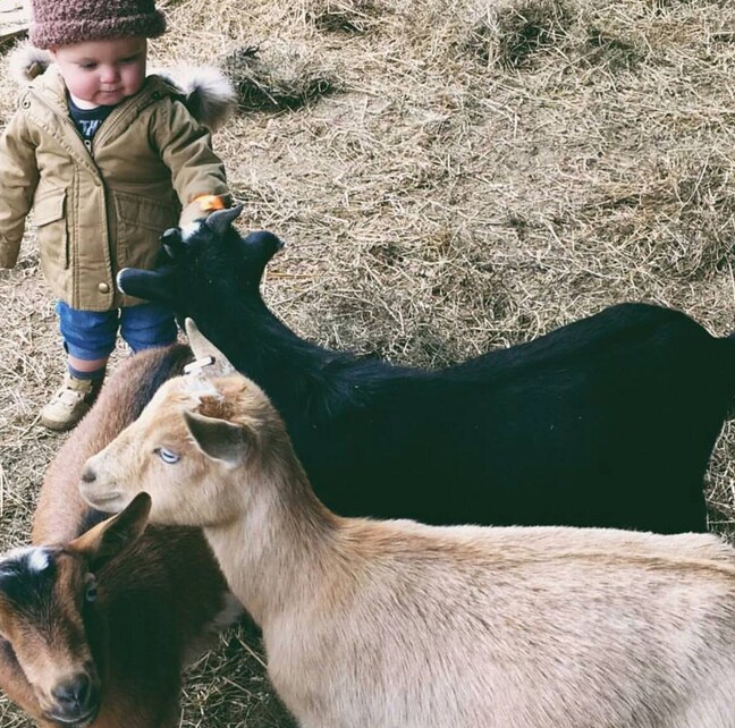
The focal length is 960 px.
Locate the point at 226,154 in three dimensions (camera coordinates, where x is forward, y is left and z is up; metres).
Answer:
(5.99, 0.88, 1.30)

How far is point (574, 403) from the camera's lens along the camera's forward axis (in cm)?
335

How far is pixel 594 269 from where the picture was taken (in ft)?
16.8

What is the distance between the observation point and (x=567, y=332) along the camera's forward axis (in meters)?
3.55

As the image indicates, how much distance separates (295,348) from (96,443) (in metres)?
0.79

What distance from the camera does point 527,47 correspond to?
6747mm

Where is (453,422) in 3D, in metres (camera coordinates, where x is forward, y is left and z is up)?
(3.38, -0.30, -0.21)

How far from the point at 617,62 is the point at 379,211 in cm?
223

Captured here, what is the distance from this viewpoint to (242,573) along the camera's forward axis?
280 cm

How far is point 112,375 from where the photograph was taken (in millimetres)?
3751

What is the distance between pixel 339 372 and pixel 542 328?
1.69 meters

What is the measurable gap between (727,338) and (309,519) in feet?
5.86

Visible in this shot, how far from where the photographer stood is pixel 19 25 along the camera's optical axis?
23.0ft

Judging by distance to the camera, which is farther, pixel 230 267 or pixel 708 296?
pixel 708 296

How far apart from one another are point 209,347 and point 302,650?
1050mm

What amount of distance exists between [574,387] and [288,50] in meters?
4.22

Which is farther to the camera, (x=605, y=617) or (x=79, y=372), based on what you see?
(x=79, y=372)

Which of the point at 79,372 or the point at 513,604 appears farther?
the point at 79,372

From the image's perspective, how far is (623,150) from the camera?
5.93 m

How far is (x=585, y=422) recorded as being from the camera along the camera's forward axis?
3350mm

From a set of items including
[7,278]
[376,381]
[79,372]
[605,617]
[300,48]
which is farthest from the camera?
[300,48]

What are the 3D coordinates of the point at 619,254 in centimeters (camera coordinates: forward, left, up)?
(521, -136, 59)

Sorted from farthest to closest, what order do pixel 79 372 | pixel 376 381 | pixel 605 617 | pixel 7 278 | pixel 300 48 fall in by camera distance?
pixel 300 48
pixel 7 278
pixel 79 372
pixel 376 381
pixel 605 617
